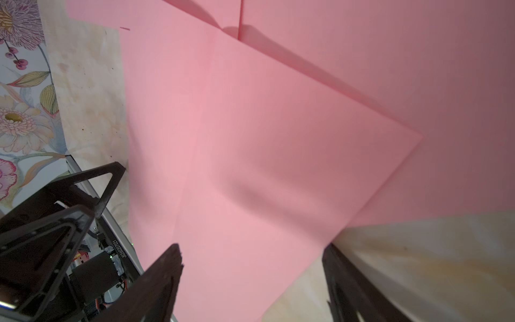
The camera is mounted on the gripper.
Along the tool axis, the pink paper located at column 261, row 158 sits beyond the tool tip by 2.8 cm.
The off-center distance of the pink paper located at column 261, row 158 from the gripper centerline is 0.5 cm to the right.
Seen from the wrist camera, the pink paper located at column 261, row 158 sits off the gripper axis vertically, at 4.1 cm up.
